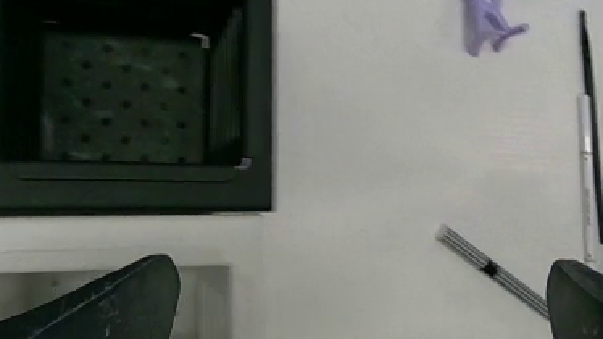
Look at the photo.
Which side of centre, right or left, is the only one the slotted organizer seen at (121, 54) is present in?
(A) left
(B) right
(A) left
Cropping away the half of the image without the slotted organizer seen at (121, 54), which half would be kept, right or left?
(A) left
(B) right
(A) left
